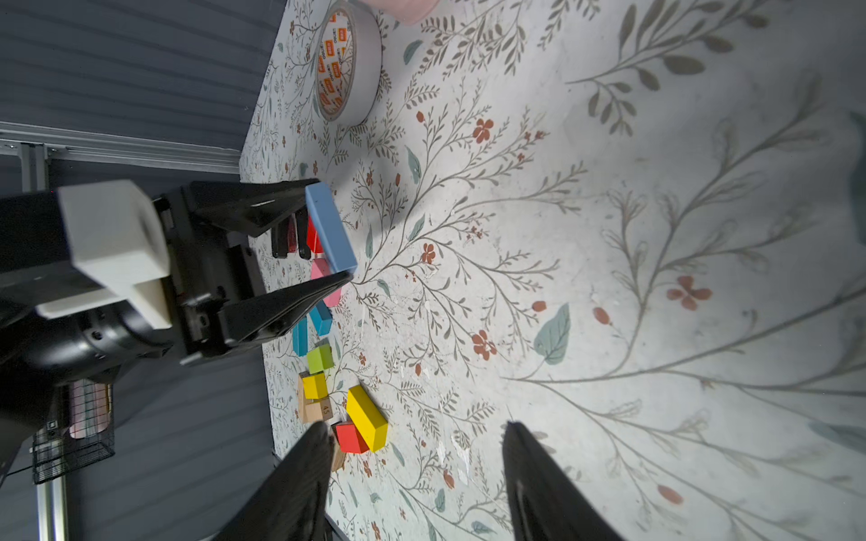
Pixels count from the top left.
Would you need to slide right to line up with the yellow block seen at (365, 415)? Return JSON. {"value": false}
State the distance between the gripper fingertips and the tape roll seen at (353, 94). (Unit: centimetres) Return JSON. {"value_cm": 26}
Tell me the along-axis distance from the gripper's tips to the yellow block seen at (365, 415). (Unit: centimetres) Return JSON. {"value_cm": 15}
